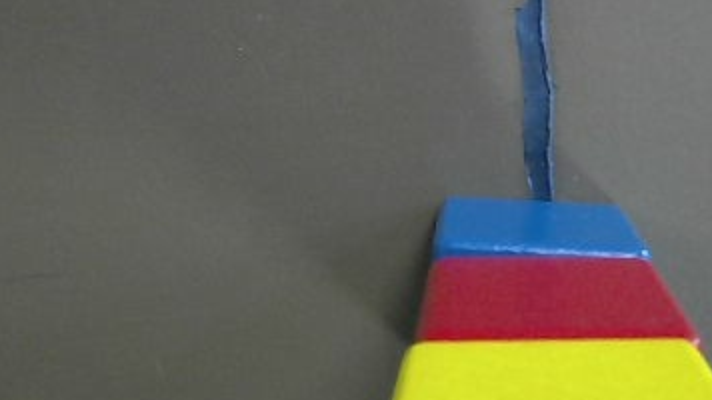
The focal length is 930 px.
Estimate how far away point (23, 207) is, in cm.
25.6
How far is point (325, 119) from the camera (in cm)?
25.6
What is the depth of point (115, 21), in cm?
25.3
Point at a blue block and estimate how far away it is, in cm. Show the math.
Pixel: (477, 227)
Edges: (439, 228), (633, 228)
Apparent size = 633 - 439 = 194 px
Physical size ≈ 4.8 cm
Depth = focal length × physical size / apparent size = 930 × 4.8 / 194 = 23.0 cm
